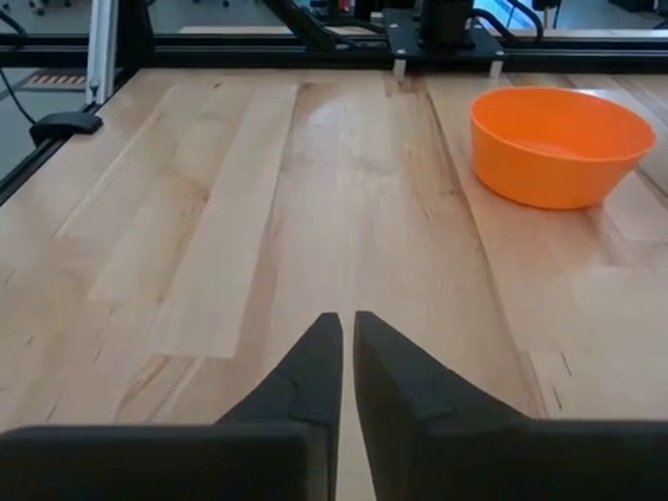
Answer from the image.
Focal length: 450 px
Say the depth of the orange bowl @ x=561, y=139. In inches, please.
14.6 inches

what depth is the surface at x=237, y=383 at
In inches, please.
8.0 inches

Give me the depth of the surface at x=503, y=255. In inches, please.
10.9 inches

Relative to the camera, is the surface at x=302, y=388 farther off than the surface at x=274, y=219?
No

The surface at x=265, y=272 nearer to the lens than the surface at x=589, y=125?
Yes

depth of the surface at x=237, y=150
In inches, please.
14.7 inches

